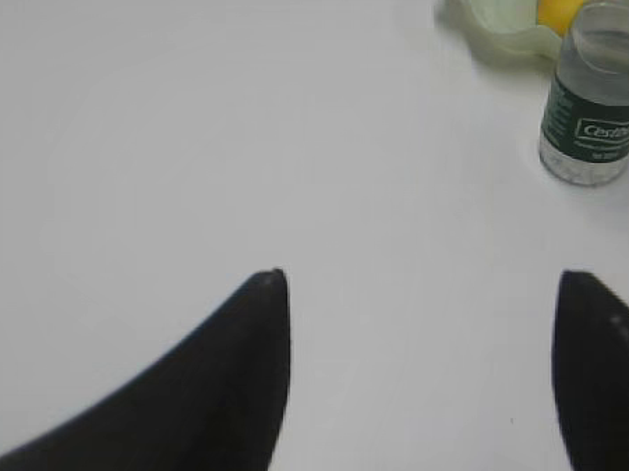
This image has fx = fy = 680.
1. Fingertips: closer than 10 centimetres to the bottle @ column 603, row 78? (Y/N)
N.
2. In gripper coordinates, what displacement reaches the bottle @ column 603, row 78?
10.8 centimetres right, 3.2 centimetres down and 27.5 centimetres forward.
